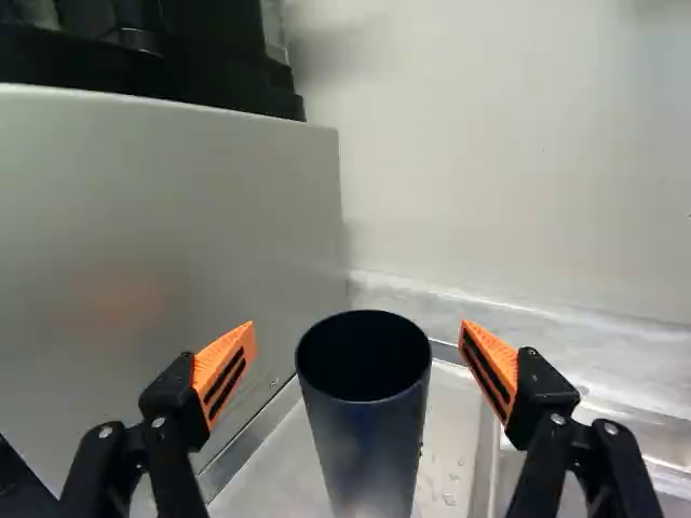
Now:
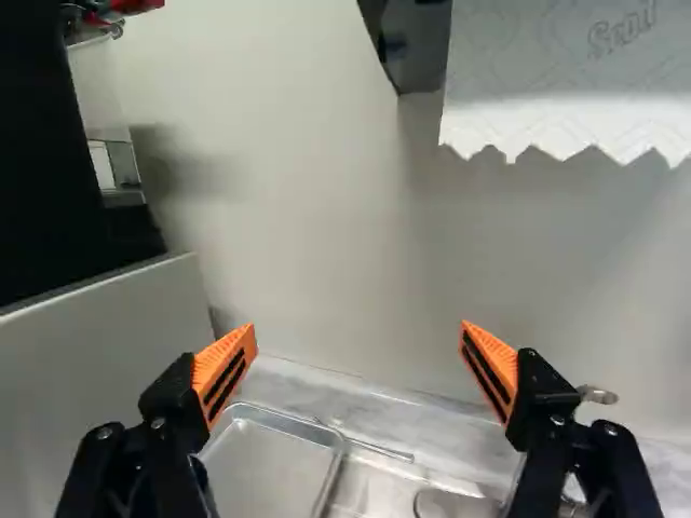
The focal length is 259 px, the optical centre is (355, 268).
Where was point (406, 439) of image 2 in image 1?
[573, 368]
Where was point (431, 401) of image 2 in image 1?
[617, 319]
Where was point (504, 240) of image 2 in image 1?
out of view
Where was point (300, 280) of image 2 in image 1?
[446, 169]
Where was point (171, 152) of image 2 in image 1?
[301, 30]
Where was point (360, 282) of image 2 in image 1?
[534, 160]
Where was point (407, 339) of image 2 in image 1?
[593, 235]
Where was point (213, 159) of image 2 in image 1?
[352, 25]
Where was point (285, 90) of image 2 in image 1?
out of view
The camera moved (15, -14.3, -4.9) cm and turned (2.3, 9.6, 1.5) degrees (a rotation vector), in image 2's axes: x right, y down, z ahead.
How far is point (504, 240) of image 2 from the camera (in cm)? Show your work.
Match in image 1: out of view, so can't triangulate
Estimated depth ~ 31.6 cm
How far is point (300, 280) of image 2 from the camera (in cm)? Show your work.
Match in image 1: (446, 169)
Lens distortion: small
Corrected for the turn = (446, 169) rotated by (-2.3, -9.6, -1.5) degrees = (396, 183)
Disparity in y = 183 - 280 = -97 px
Pixels from centre = 183 - 268 = -85 px
Depth = (focal length * move down - pixels from centre * move ahead) / disparity = (259 * (-14.3) - (-85) * (-4.9)) / (-97) = (-3703.7 - 416.5) / (-97) = -4120.2 / (-97) = 42.5 cm
